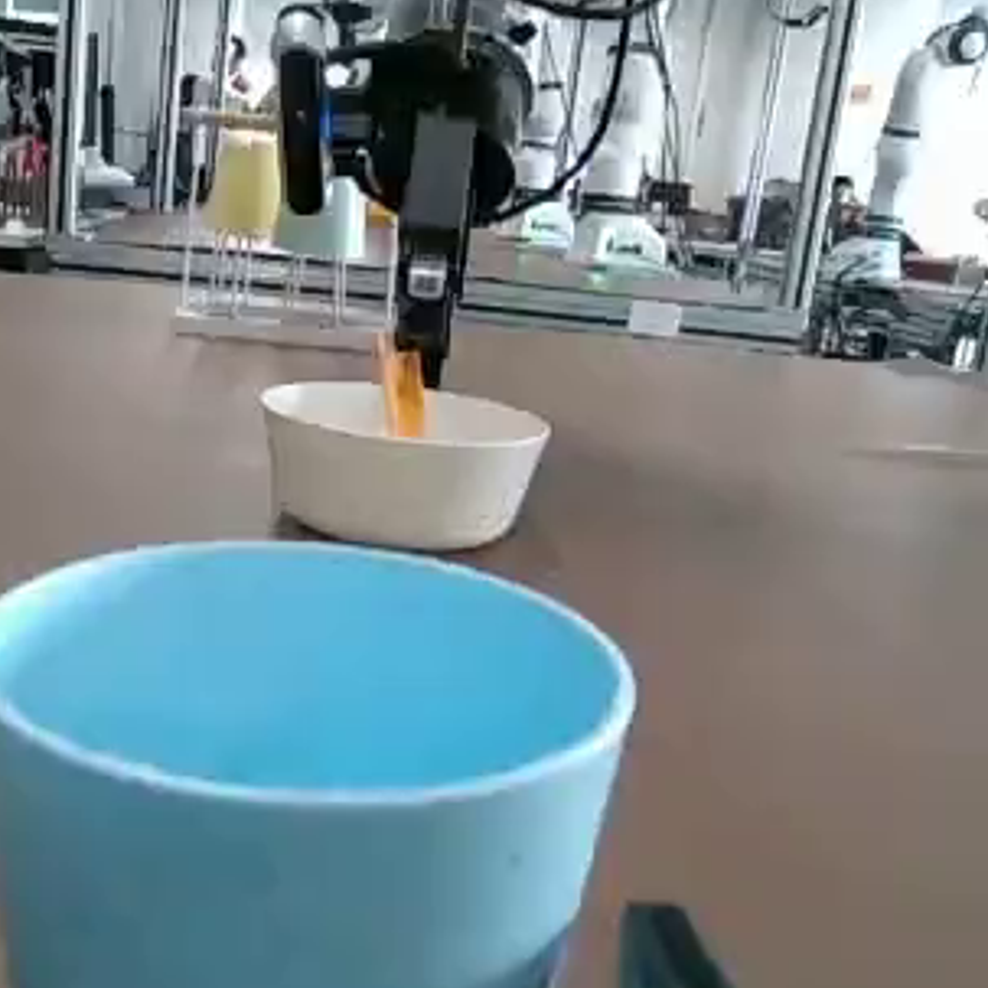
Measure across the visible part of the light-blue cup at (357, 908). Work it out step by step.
True size ~ 6.3 cm
Endpoints: (1, 908), (578, 908)
Size in the image = 578 - 1 = 577 px
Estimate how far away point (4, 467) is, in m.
0.555
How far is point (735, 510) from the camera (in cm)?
61.3
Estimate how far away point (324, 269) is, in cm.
114.3
